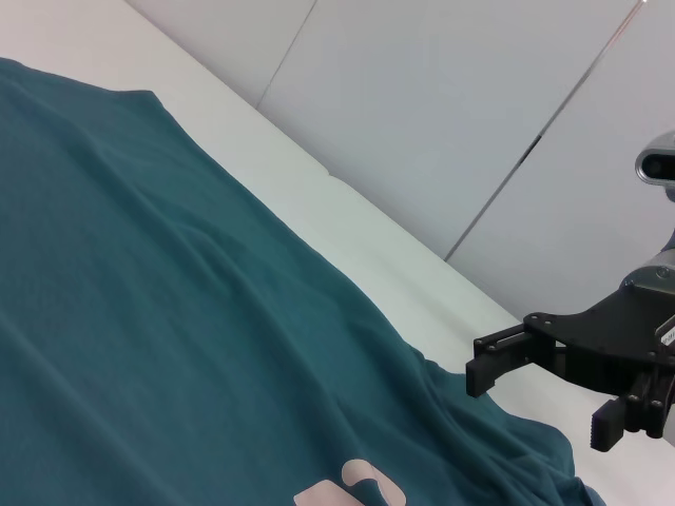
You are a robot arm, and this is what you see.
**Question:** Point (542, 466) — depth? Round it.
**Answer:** 45 cm

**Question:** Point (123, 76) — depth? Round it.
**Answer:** 72 cm

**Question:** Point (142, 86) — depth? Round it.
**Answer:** 73 cm

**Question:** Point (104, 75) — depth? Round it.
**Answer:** 69 cm

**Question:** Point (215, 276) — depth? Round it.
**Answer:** 45 cm

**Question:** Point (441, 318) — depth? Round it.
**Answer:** 66 cm

